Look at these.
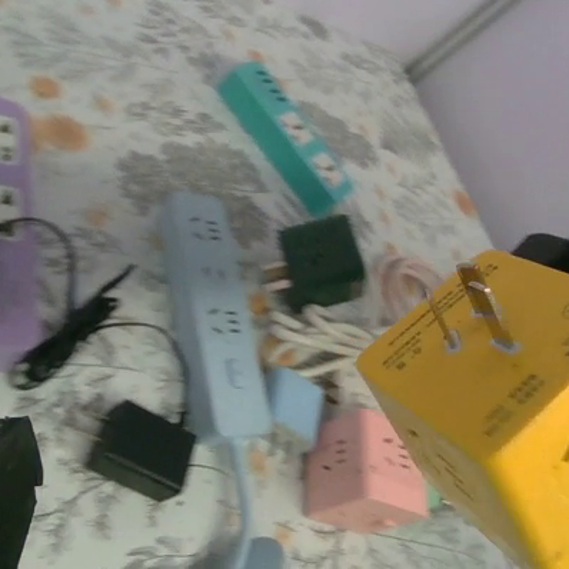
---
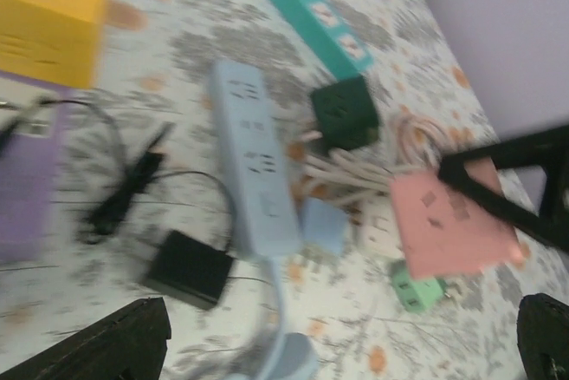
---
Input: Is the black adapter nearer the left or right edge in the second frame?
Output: left
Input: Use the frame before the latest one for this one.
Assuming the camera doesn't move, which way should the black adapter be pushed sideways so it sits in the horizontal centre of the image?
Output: right
